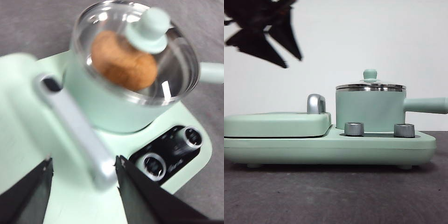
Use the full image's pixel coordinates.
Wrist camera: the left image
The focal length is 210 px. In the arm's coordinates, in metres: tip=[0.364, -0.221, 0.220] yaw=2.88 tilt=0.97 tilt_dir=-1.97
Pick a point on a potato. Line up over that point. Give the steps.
Potato: at (122, 59)
Spot straight below the gripper: (66, 200)
Offset right in the image: about 0.055 m
Offset up in the image: about 0.151 m
Image right, in the arm's axes = (cos(yaw), sin(yaw)) = (cos(2.88), sin(2.88)) = (-0.966, 0.259)
Image up, in the arm's axes = (-sin(yaw), cos(yaw)) = (-0.259, -0.966)
Move = offset right * image right + offset up * image up = 0.055 * (-0.966, 0.259) + 0.151 * (-0.259, -0.966) = (-0.092, -0.132) m
New position = tip + move = (0.364, -0.221) + (-0.092, -0.132) = (0.272, -0.353) m
Length of the move = sqrt((-0.092)^2 + (-0.132)^2) = 0.161 m
Lined up before moving (within 0.02 m)? 0.161 >= 0.02, so no
